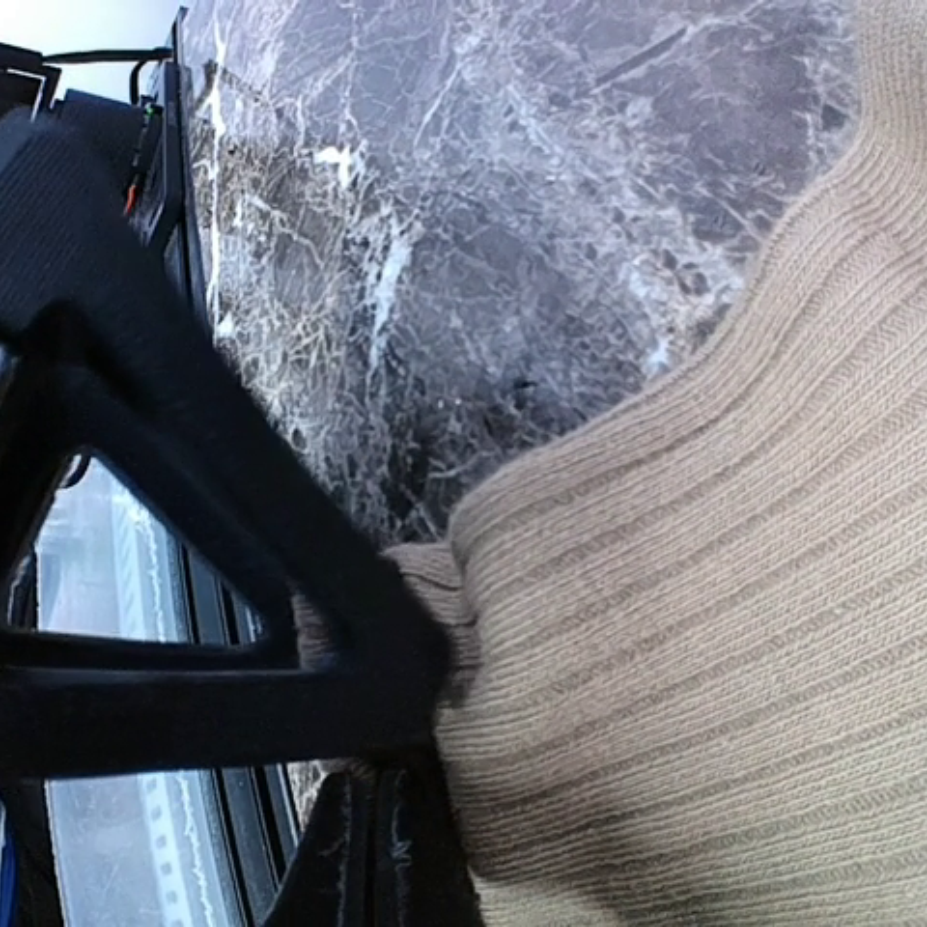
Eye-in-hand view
> For the fingers to point straight at the tan sock, how much horizontal and vertical travel is needed? A rough figure will do.
4 centimeters to the right, then 4 centimeters up
